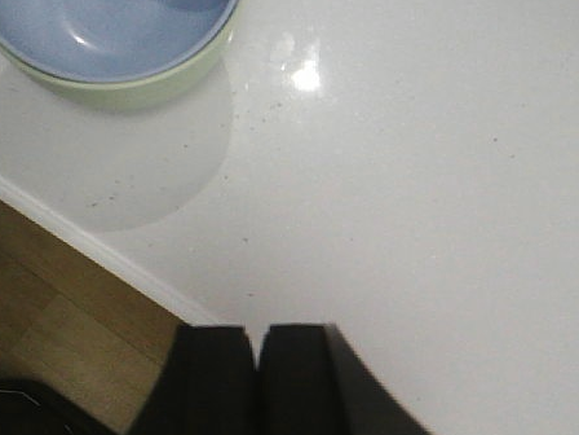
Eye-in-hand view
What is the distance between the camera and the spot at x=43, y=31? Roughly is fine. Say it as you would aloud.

Thirty-two centimetres.

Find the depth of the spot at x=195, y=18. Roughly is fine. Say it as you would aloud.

Thirty-four centimetres.

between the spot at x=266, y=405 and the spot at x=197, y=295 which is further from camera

The spot at x=197, y=295.

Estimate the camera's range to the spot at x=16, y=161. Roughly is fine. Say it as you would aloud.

Thirty-three centimetres.

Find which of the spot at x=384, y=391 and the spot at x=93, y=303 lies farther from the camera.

The spot at x=93, y=303.

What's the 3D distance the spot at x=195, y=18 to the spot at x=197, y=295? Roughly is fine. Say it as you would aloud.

Fifteen centimetres.

